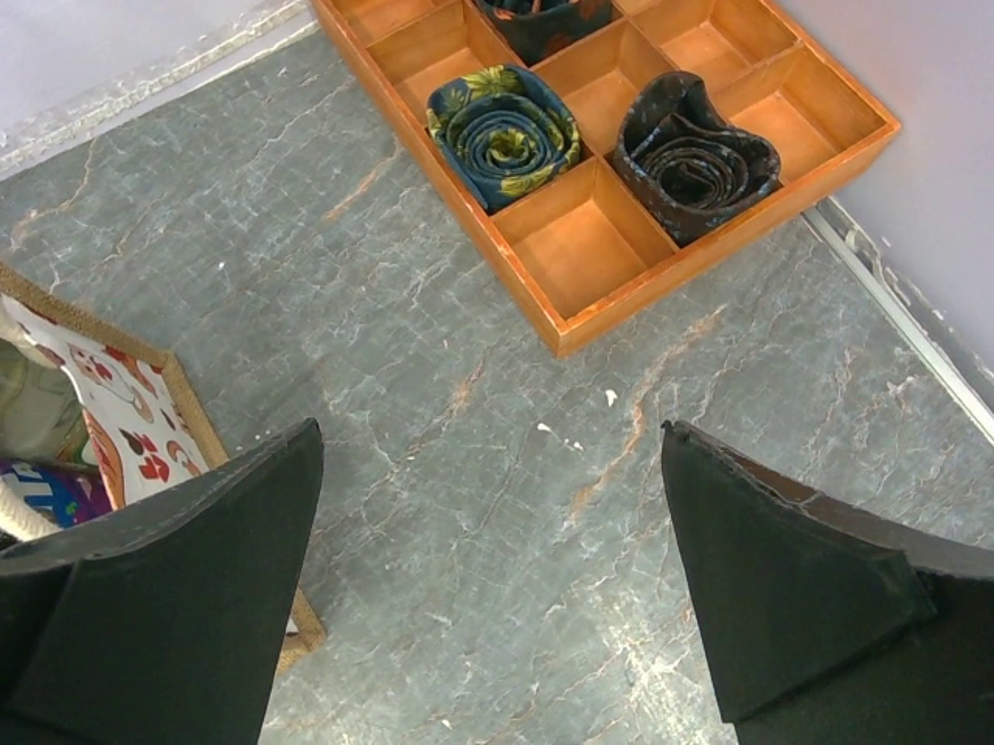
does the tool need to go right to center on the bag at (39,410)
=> no
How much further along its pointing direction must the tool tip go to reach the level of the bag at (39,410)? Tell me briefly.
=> 8.8 centimetres forward.
